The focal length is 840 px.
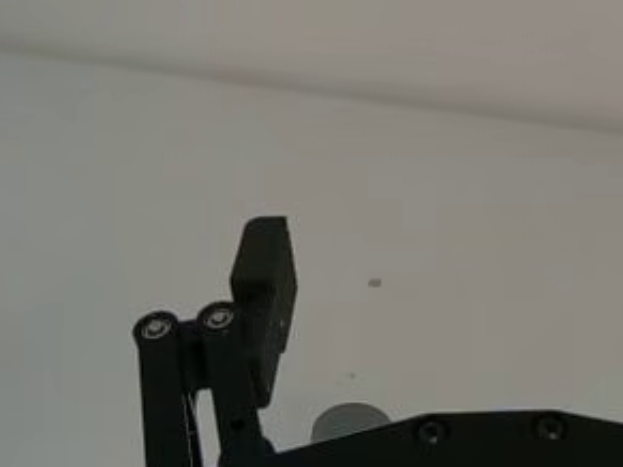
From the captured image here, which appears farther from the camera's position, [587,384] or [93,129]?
[93,129]

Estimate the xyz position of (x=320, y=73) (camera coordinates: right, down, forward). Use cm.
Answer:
(0.5, -9.0, 47.3)

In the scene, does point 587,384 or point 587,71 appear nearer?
point 587,384

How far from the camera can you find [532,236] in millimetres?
360

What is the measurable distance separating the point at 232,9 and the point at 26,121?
12.2cm

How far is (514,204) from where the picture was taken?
37.7cm

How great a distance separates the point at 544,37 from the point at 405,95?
0.09 meters

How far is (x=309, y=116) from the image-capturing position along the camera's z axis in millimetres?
447

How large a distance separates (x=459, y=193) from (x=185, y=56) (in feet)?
0.66

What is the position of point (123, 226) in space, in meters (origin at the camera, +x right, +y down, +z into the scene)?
(-0.081, -0.004, 0.388)

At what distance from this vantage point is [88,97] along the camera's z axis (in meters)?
0.48

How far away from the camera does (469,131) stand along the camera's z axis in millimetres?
425

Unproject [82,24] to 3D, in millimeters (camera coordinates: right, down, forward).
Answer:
(-135, -125, 513)

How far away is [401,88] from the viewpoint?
45.8 centimetres

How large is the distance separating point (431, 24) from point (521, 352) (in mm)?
192

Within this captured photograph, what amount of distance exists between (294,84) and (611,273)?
0.22 metres

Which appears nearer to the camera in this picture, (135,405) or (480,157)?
(135,405)

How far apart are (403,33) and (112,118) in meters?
0.16

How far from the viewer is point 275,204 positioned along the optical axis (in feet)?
1.28

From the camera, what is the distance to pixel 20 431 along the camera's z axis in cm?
30.5

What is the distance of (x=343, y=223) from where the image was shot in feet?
1.23
